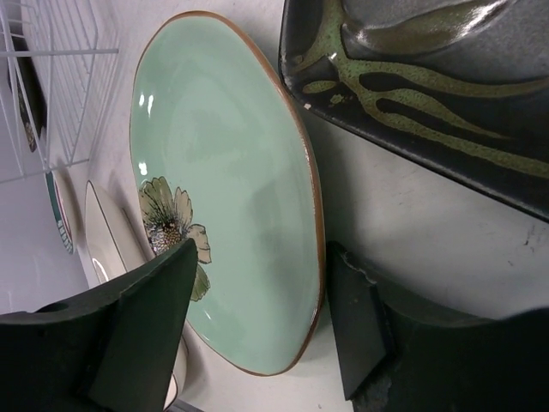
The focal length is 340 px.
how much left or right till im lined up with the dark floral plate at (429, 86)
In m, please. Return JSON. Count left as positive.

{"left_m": -0.046}

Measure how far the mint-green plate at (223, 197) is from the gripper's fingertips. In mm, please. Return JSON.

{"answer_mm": 57}

